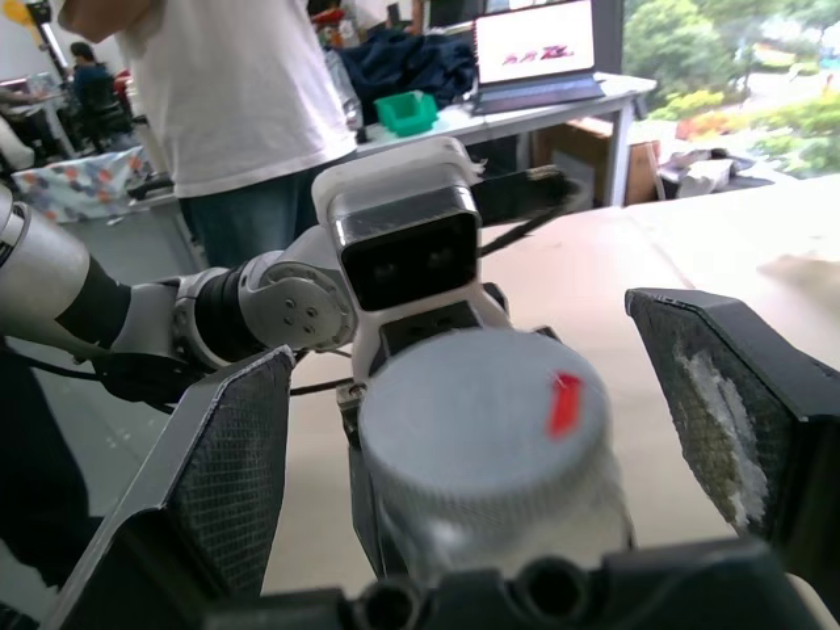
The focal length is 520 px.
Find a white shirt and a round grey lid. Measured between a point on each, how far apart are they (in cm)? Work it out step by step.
White shirt: pixel (234, 84), depth ≈ 92.9 cm
Round grey lid: pixel (482, 423), depth ≈ 9.1 cm
Offset in the image plane ≈ 55.0 cm
Depth offset = 92.9 - 9.1 = 83.8 cm
Total distance = sqrt(offset in the image plane^2 + depth offset^2) = sqrt(55.0^2 + 83.8^2) = 100.2 cm
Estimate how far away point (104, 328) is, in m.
0.282
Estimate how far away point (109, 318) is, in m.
0.285
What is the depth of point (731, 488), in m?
0.071
